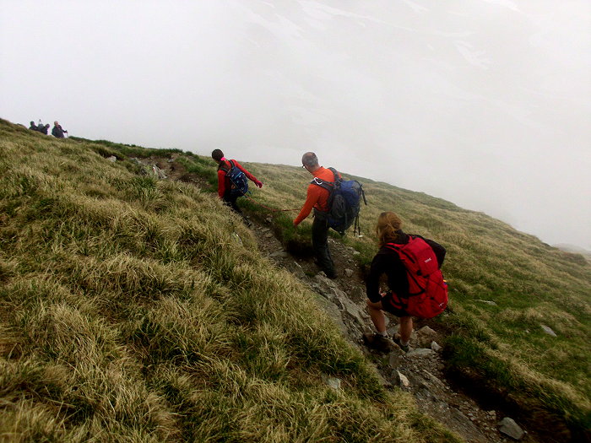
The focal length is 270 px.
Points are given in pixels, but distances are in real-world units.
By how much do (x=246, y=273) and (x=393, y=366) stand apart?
3.70 m

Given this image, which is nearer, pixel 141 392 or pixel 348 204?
pixel 141 392

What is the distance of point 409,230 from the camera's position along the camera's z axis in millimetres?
17438

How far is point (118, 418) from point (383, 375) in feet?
14.7

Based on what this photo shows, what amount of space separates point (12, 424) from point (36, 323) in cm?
127

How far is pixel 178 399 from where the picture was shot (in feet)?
9.53

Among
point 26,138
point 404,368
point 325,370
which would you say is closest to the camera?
point 325,370

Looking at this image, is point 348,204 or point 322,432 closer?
point 322,432

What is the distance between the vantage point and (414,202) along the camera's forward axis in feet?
126

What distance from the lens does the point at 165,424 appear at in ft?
8.55

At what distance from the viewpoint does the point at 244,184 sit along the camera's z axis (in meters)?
9.98

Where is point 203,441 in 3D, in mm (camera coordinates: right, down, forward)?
(-885, 2108, 2586)

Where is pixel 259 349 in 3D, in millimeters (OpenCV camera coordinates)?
(-499, 1785, 3760)

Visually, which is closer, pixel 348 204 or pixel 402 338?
pixel 402 338

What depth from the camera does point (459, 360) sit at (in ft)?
20.4

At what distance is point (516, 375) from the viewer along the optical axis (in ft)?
18.4

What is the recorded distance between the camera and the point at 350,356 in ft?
13.7

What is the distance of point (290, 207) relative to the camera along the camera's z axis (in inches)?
570

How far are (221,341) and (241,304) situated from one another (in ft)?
2.76

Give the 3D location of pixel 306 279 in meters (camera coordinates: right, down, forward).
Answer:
(0.31, 1.73, 8.03)

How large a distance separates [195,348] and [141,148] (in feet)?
76.7

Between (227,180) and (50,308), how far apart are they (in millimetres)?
7236

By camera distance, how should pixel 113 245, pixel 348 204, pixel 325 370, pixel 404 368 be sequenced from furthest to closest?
pixel 348 204 → pixel 404 368 → pixel 113 245 → pixel 325 370
